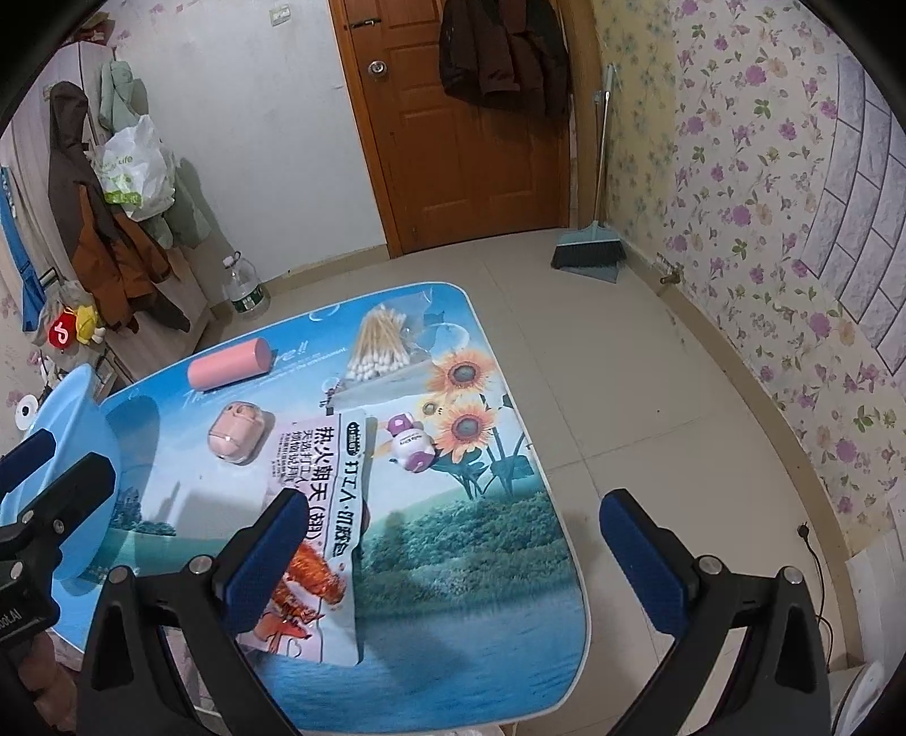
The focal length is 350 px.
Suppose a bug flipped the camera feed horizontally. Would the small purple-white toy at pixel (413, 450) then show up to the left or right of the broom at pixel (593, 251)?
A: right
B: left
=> A
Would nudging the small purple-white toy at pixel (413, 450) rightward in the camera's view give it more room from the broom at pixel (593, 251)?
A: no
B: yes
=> A
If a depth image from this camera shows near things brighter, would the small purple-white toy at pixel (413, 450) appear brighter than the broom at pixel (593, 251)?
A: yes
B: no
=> A
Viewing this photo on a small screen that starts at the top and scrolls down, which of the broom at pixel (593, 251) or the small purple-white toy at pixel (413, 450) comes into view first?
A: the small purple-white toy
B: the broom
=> B
